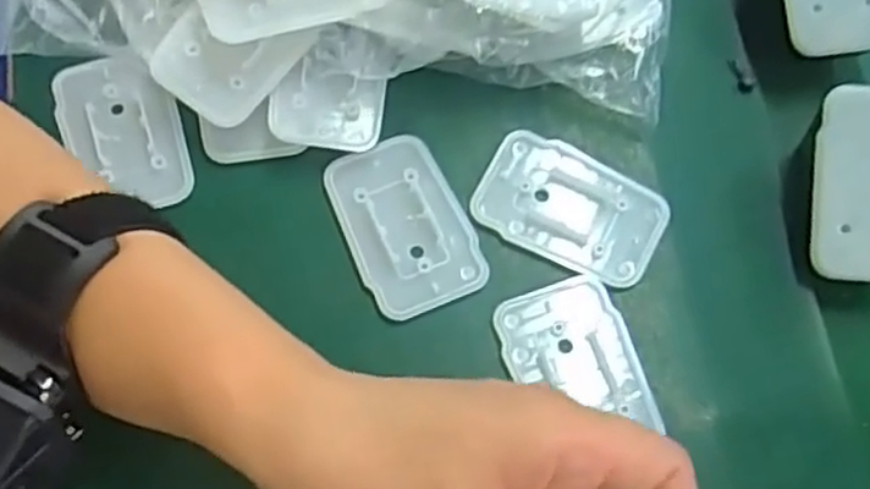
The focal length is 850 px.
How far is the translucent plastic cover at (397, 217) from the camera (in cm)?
32.0
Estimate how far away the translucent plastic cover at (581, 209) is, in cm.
32.2
